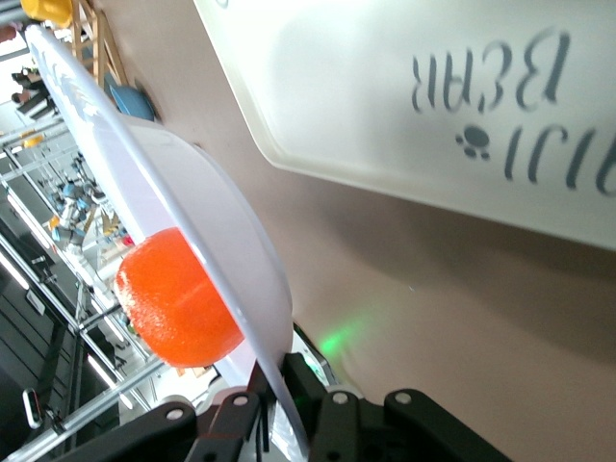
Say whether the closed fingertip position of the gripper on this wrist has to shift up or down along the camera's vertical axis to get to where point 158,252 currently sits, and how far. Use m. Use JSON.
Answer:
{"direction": "up", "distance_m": 0.050}

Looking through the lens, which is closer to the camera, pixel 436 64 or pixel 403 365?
pixel 436 64

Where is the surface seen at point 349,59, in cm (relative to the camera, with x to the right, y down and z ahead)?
(2.6, -11.2, 23.9)

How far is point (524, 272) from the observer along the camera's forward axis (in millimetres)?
219

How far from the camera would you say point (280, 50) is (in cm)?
29.9

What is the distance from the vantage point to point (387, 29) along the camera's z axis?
20.2 centimetres

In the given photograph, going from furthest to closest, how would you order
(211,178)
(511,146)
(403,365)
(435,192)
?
(403,365), (435,192), (511,146), (211,178)

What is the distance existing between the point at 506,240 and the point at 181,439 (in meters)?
0.195

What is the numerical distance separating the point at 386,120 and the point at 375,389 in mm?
501

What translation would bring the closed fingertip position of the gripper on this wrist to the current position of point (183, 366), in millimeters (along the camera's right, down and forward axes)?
(-48, 2, 8)

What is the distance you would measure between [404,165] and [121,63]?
3.042 feet

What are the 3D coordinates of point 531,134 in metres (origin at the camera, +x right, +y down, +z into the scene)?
(0.101, -0.045, 0.168)

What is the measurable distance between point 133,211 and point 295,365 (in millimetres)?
152

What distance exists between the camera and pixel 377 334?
467mm

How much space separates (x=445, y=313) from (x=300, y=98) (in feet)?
0.714

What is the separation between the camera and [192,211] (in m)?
0.115

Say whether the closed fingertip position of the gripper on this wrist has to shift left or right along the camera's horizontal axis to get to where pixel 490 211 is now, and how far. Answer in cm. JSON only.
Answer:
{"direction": "right", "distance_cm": 11.2}

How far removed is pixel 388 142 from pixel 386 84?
0.134 ft

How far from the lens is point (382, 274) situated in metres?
0.368

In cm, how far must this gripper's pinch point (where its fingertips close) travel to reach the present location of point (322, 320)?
50.3

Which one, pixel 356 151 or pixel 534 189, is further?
pixel 356 151

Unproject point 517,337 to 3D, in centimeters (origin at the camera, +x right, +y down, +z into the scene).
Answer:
(14.2, 7.2, 25.4)

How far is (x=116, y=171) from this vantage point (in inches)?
8.12

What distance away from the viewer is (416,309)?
1.146 ft

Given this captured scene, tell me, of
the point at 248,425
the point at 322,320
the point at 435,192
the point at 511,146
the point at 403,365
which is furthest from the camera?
the point at 322,320

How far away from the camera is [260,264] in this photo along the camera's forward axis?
0.451ft

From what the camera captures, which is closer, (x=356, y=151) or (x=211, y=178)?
(x=211, y=178)
